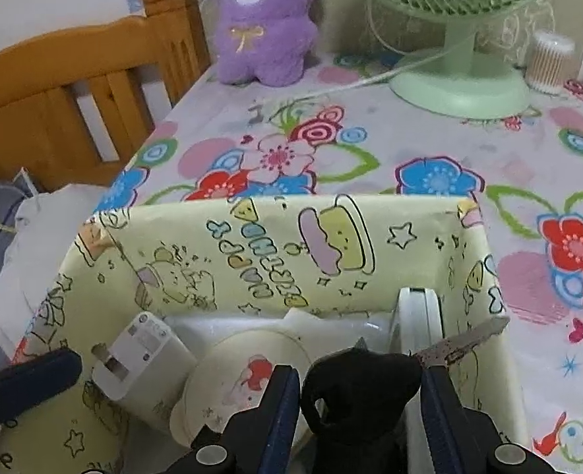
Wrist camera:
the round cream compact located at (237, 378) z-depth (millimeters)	190
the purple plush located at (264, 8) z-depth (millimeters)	430
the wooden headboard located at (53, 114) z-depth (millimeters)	684
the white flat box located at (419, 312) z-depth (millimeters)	185
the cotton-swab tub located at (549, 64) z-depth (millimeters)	402
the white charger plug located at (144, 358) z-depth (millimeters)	179
